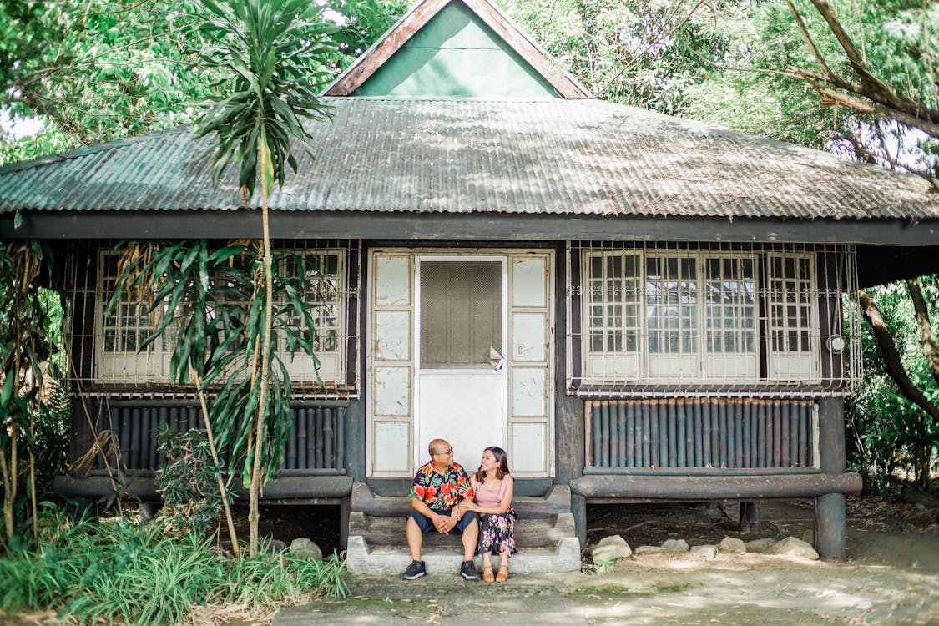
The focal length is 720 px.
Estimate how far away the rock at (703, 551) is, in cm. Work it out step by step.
Edges: (689, 552), (717, 552)
Physical size: about 25.6 cm
Size in the image = 717 - 689 = 28 px
Distance = focal length * physical size / size in the image = 720 * 25.6 / 28 = 658.3 cm
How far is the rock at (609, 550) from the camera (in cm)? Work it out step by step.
Edges: (591, 558), (629, 545)
Physical size: about 35.5 cm
Size in the image = sqrt((629 - 591)^2 + (558 - 545)^2) = 40 px
Distance = focal length * physical size / size in the image = 720 * 35.5 / 40 = 639.0 cm
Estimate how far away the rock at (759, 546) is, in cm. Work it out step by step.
Edges: (744, 544), (776, 544)
Physical size: about 29.4 cm
Size in the image = 776 - 744 = 32 px
Distance = focal length * physical size / size in the image = 720 * 29.4 / 32 = 661.5 cm
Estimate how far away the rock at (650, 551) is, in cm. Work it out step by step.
Edges: (633, 552), (663, 549)
Physical size: about 26.8 cm
Size in the image = sqrt((663 - 633)^2 + (552 - 549)^2) = 30 px
Distance = focal length * physical size / size in the image = 720 * 26.8 / 30 = 643.2 cm
